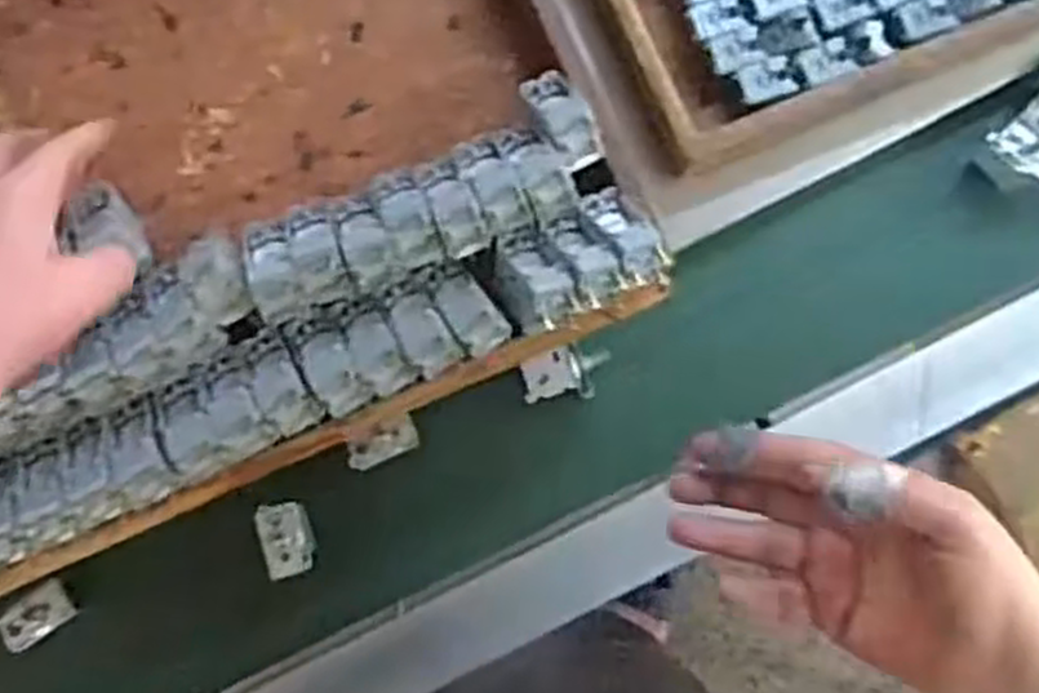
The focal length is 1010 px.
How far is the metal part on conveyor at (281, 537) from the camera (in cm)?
59.3
